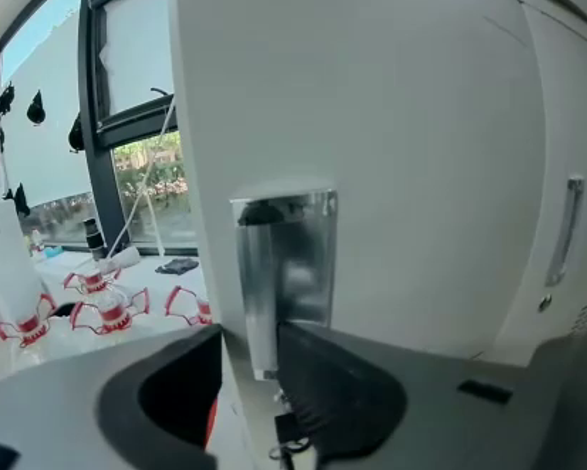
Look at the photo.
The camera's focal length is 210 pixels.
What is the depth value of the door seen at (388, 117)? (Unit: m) Around 0.091 m.
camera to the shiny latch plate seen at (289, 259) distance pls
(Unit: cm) Roughly 9.5 cm.
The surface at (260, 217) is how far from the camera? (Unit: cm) 8.7 cm, roughly.
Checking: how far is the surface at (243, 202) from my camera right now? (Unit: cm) It's about 8.4 cm away.
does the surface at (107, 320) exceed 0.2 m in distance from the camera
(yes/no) Yes
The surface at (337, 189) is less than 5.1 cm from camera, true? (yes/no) No
